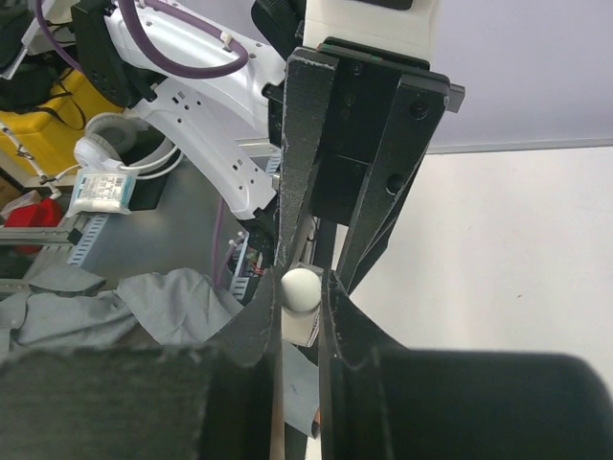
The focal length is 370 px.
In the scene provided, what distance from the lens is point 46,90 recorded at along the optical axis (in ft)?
7.01

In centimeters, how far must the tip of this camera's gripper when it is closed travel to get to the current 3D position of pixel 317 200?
7.8

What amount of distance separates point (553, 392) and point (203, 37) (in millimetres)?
362

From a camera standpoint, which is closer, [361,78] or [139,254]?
[361,78]

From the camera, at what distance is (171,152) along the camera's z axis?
0.80 metres

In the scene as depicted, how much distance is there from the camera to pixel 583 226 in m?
0.56

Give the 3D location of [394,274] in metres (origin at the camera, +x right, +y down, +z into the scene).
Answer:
(0.134, 0.061, 0.578)

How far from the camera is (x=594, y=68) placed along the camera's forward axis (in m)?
0.61

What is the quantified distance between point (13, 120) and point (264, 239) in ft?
7.57

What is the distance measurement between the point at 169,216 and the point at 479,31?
0.64 meters

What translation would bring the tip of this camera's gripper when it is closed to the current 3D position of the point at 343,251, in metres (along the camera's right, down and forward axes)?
(0.018, -0.010, 0.027)

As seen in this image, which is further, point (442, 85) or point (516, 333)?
point (516, 333)

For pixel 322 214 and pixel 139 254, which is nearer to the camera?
pixel 322 214

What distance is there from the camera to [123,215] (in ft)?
2.57

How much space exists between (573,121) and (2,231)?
119.4 cm

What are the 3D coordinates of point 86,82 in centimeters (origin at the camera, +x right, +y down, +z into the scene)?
(-133.9, -92.0, 224.3)

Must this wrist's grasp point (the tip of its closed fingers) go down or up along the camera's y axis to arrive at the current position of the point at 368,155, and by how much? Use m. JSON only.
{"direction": "up", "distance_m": 0.058}

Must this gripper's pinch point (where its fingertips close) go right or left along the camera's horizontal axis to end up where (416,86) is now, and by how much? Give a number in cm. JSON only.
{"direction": "right", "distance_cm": 4.5}

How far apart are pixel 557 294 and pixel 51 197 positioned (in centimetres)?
246.1

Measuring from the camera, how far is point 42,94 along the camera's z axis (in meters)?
2.12

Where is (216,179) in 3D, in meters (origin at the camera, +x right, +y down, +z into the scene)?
(-0.117, -0.071, 0.481)

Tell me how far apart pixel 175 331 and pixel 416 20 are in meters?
0.50

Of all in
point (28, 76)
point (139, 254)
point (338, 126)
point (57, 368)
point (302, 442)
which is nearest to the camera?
point (57, 368)

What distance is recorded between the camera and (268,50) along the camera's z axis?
320 millimetres

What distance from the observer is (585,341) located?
46.5cm

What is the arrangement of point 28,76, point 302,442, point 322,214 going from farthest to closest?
point 28,76, point 302,442, point 322,214

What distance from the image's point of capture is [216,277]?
614 mm
